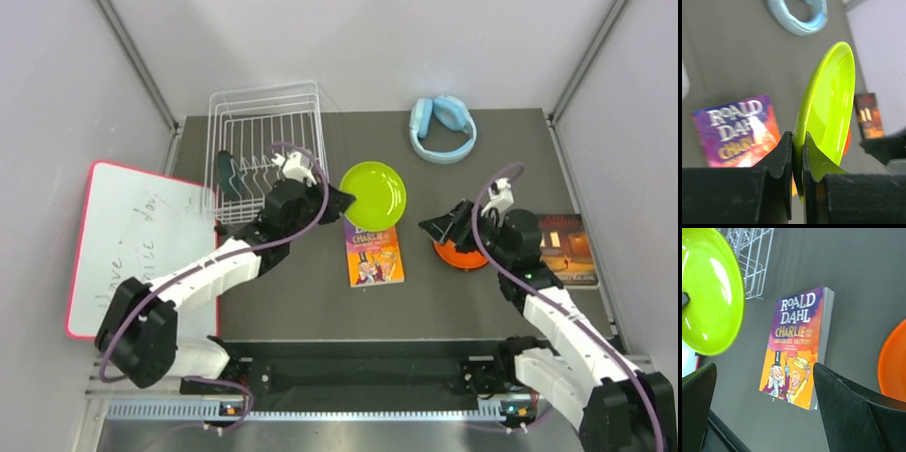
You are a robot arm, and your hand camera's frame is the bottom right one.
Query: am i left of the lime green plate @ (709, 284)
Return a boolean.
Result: false
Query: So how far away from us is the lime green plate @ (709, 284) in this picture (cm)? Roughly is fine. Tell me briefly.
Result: About 22 centimeters from the camera.
